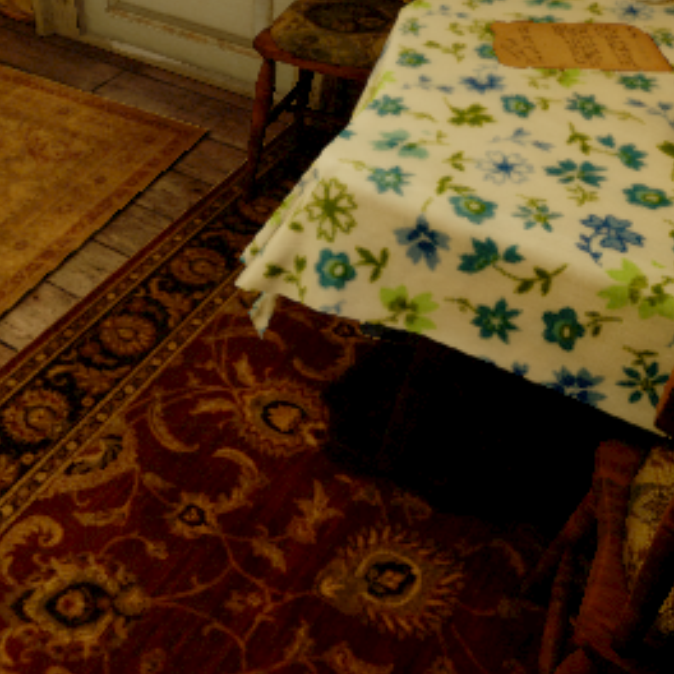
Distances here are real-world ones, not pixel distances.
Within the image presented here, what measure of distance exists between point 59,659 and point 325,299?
90 cm

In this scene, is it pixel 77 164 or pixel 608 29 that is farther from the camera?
pixel 77 164

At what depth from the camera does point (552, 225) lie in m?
1.30

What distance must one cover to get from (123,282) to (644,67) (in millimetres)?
1437

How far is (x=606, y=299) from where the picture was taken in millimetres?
1276

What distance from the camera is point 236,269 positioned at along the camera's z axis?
96.7 inches

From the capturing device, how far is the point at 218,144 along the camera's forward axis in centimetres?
294

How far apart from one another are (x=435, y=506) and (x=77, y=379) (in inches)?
37.1

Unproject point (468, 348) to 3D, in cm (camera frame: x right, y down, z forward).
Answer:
(21, 2, 144)

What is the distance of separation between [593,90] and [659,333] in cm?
56

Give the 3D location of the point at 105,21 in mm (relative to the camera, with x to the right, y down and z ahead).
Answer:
(-1004, -1371, 3355)

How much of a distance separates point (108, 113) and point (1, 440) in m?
1.56

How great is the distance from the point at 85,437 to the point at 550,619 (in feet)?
3.58

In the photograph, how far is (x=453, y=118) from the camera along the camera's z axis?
1.49 metres

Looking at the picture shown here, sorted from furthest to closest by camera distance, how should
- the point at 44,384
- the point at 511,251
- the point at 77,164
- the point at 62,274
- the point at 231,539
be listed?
the point at 77,164
the point at 62,274
the point at 44,384
the point at 231,539
the point at 511,251

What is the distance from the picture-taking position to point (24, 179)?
2662mm

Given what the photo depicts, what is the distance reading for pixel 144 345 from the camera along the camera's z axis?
7.20 feet

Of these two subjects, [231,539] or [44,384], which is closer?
[231,539]

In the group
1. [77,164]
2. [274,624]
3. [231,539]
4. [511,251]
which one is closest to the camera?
[511,251]

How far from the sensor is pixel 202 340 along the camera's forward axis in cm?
223

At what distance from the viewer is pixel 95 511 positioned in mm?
1823

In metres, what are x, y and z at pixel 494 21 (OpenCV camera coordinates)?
(0.32, -0.67, 1.79)

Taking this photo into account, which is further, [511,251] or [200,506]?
[200,506]
